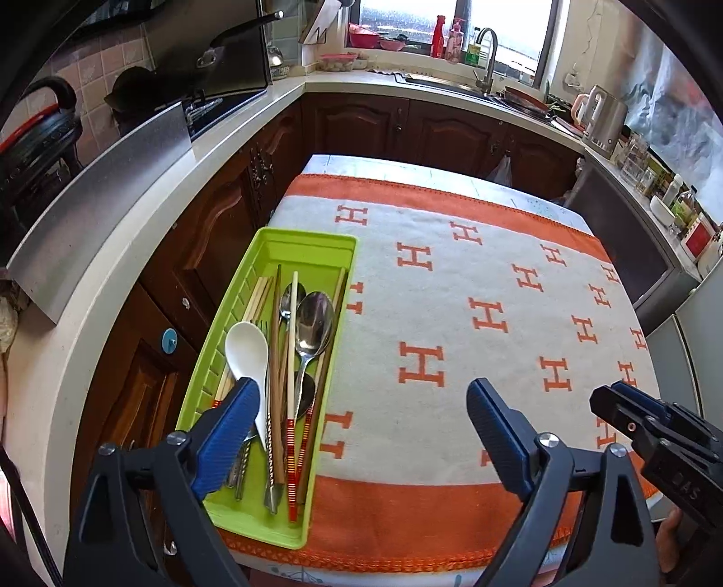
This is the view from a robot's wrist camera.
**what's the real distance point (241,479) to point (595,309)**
Around 20.6 in

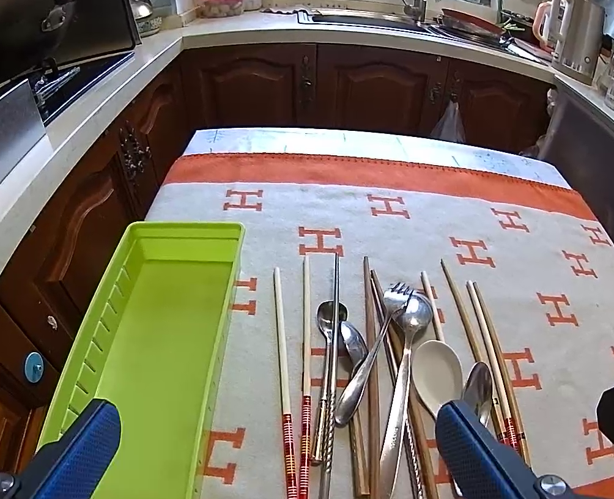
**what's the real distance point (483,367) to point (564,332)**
Around 5.9 in

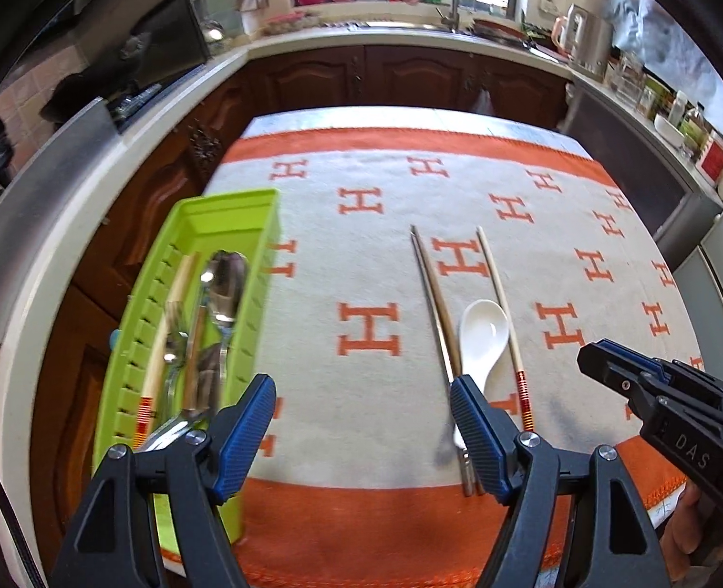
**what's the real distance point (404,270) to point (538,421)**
Around 6.7 in

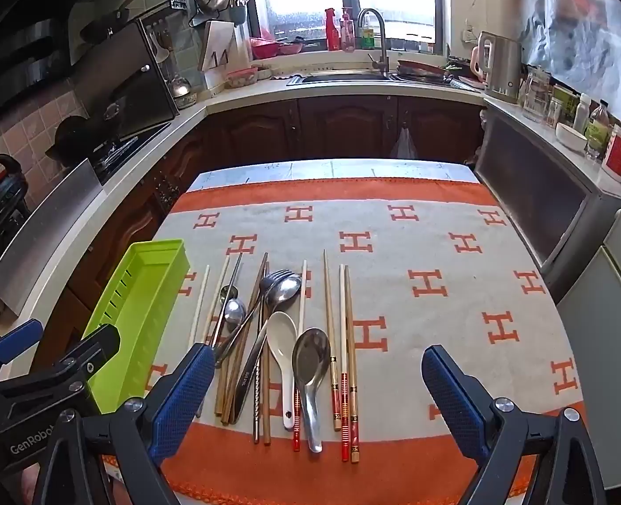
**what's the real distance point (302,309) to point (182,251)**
Around 7.9 in

